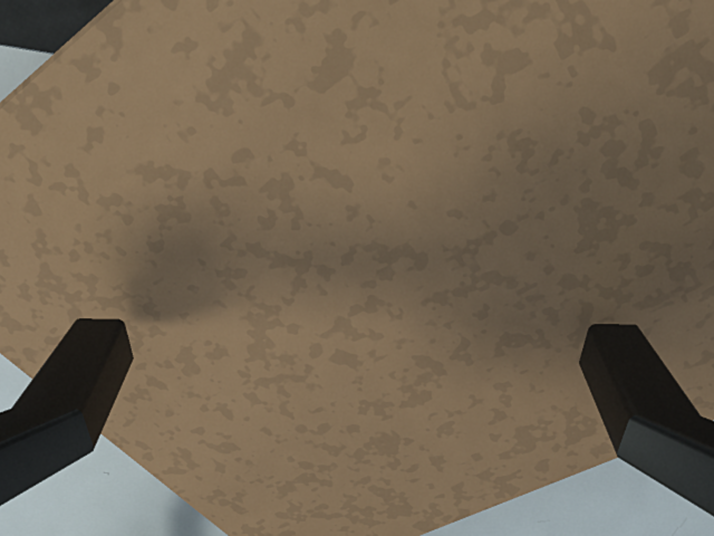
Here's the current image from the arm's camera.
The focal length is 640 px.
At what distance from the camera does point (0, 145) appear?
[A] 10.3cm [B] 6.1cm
A

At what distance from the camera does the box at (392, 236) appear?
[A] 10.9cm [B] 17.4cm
A

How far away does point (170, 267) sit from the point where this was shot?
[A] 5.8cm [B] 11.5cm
B

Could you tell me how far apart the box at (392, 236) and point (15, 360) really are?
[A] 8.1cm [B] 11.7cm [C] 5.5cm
A

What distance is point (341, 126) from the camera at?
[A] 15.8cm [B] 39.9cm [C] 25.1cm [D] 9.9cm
D

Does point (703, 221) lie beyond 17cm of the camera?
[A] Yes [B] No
B

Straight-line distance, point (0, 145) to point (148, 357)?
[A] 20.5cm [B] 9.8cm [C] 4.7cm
C

